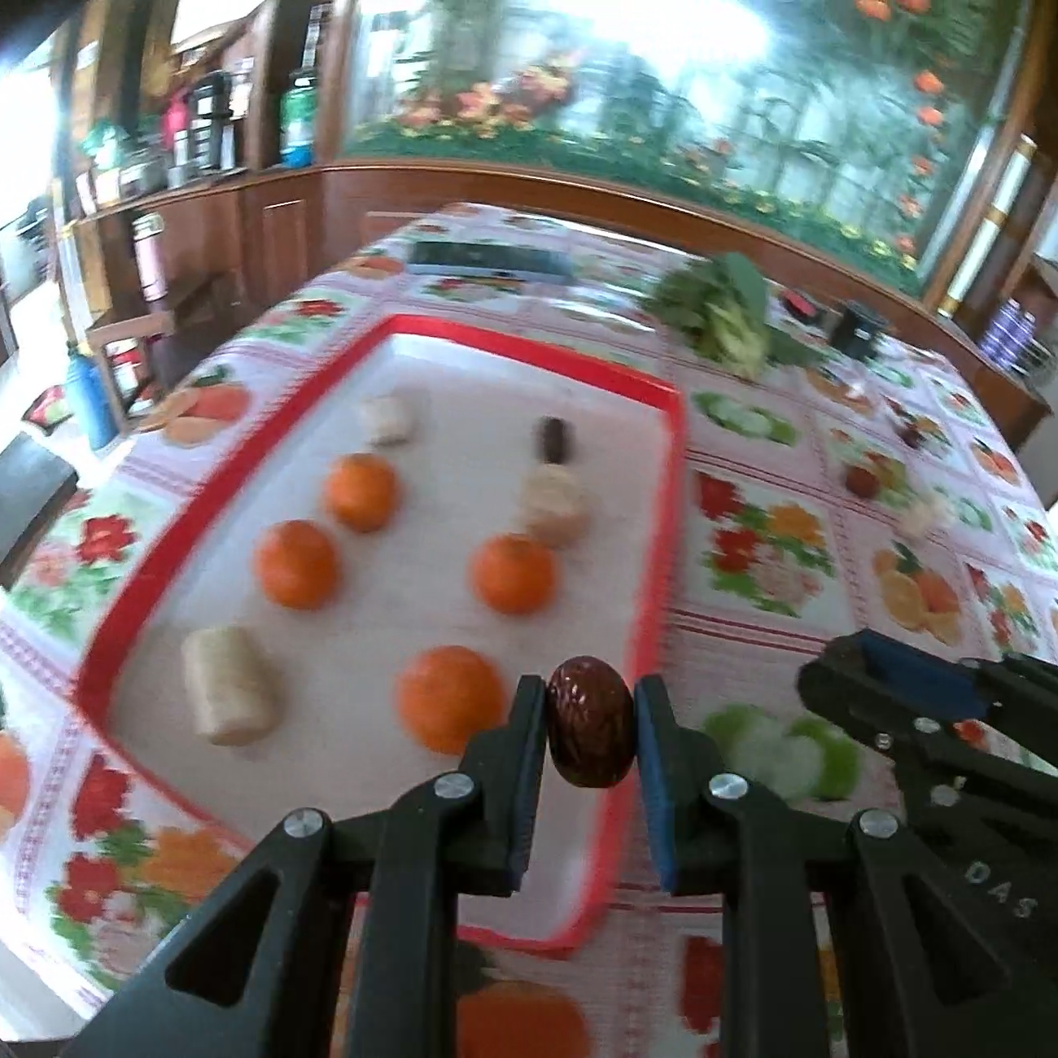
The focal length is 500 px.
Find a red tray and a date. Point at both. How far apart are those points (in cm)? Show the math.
Red tray: at (661, 522), depth ≈ 22.9 cm
Date: at (589, 721), depth ≈ 10.6 cm
Gap in the image plane ≈ 6.3 cm
Depth gap = 22.9 - 10.6 = 12.3 cm
Straight-line distance = √(gap in the image plane² + depth gap²) = √(6.3² + 12.3²) = 13.8 cm
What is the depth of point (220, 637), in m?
0.136
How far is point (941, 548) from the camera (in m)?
0.317
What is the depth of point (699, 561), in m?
0.248
